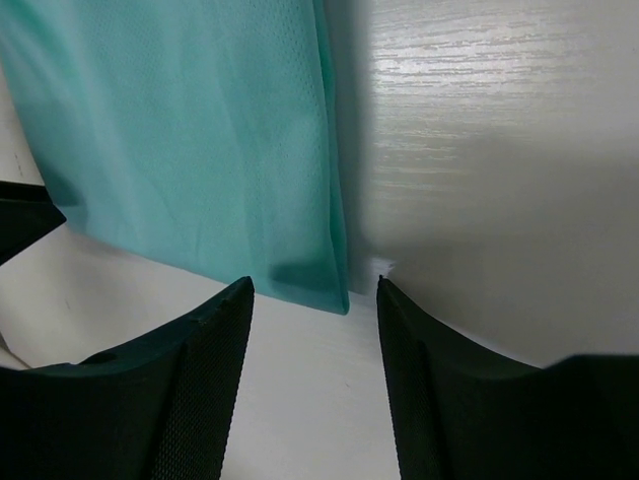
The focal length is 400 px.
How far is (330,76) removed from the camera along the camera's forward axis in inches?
4.86

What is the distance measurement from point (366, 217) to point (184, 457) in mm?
92

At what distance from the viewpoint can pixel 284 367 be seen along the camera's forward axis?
20.7 centimetres

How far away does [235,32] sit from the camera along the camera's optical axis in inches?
5.00

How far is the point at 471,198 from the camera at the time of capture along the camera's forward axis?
11.8 cm

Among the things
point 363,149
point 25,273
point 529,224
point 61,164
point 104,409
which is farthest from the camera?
point 25,273

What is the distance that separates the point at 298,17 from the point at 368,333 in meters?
0.117

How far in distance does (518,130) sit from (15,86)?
0.272 meters

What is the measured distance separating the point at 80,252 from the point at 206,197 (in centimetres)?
19.2

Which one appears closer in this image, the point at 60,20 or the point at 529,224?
the point at 529,224

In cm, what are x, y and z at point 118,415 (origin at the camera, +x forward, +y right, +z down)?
(5.7, -2.9, 2.5)

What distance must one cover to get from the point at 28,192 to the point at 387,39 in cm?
25.8

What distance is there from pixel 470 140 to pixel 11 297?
56.2 centimetres

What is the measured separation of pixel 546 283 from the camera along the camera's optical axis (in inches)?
4.51

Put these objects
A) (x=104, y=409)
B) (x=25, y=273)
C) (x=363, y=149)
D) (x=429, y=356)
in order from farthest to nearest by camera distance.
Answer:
(x=25, y=273) > (x=363, y=149) > (x=429, y=356) > (x=104, y=409)

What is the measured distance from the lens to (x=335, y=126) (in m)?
0.129

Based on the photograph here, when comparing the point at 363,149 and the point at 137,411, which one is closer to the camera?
the point at 137,411

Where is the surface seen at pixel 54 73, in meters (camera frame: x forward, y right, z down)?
(0.205, -0.136, -0.086)

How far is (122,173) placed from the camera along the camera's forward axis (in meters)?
0.203

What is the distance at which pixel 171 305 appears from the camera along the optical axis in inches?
9.93

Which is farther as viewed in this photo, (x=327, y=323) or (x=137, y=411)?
(x=327, y=323)

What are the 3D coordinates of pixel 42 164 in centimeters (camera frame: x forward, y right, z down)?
(25.4, -17.6, -4.8)

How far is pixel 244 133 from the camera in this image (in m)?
0.142
